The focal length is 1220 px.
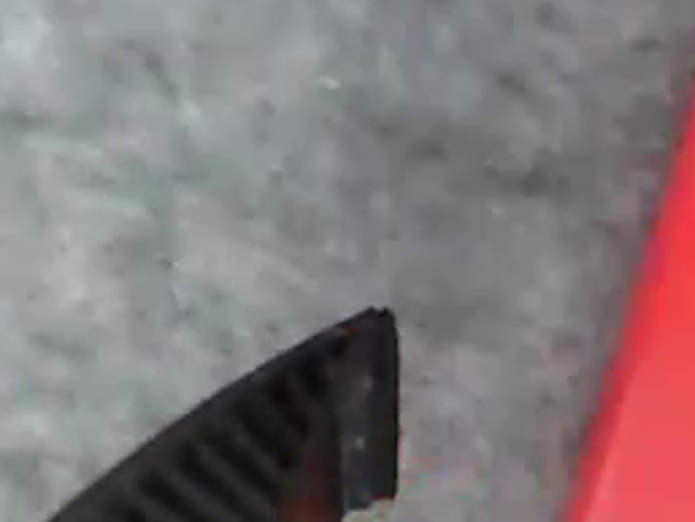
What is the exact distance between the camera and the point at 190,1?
4.47 inches

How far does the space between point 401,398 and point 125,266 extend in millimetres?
32

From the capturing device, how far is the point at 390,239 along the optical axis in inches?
4.84

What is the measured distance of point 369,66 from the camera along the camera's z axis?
11.5 centimetres

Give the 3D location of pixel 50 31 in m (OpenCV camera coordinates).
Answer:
(-0.028, -0.022, 0.116)

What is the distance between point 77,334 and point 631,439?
5.8 centimetres

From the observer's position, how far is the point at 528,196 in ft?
0.39

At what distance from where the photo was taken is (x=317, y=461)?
0.358ft

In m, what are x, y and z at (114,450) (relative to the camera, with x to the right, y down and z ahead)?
(-0.024, 0.020, 0.136)

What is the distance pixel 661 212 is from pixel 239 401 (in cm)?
4.5

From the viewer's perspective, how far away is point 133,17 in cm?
11.5

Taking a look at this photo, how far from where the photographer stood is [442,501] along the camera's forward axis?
136 mm

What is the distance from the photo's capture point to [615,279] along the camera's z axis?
12.3 centimetres

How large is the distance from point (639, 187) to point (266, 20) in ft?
0.13

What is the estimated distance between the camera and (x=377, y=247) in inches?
4.85

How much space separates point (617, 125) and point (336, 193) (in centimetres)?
2.8

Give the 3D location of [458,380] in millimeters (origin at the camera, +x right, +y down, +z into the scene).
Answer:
(12, 13, 129)
